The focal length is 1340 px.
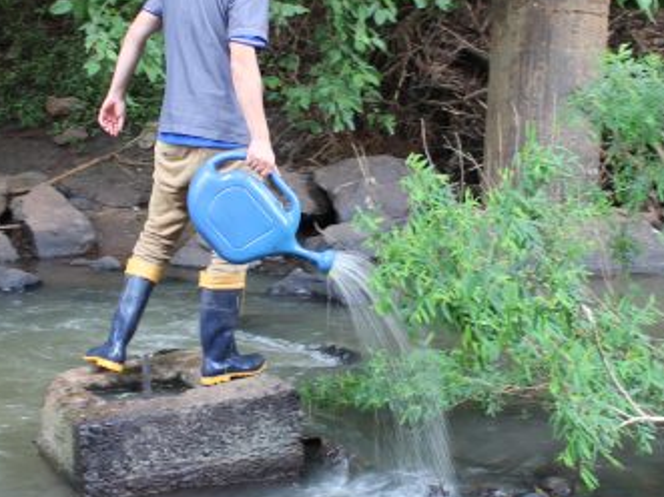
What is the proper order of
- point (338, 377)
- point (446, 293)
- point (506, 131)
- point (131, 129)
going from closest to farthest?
point (446, 293) < point (338, 377) < point (506, 131) < point (131, 129)

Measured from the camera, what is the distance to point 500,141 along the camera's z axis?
9.01 metres

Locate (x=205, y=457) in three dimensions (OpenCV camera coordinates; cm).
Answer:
(-46, 76, 487)

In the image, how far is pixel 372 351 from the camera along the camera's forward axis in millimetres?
5533

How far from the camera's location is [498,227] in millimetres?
4596

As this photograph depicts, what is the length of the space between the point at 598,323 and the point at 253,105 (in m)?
1.47

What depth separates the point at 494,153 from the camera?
963cm

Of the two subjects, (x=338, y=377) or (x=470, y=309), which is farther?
(x=338, y=377)

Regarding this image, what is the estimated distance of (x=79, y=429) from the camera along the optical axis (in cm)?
467

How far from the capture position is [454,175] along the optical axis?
38.7 ft

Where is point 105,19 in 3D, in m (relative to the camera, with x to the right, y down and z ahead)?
(-1.29, -1.31, 7.60)

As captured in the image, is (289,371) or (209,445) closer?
(209,445)

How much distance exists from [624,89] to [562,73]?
403cm

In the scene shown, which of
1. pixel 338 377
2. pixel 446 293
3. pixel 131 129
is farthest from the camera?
pixel 131 129

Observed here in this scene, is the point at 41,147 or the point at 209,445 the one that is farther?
the point at 41,147

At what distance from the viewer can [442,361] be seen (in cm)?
517

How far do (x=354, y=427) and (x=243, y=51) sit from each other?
5.78ft

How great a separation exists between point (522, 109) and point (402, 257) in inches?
200

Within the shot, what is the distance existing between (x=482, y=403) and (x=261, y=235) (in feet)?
4.56

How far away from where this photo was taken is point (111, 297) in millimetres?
8332

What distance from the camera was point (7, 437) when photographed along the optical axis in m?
5.38

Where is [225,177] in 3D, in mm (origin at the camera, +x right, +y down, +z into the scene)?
(-396, -265, 4980)

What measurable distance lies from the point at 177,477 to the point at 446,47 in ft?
23.2
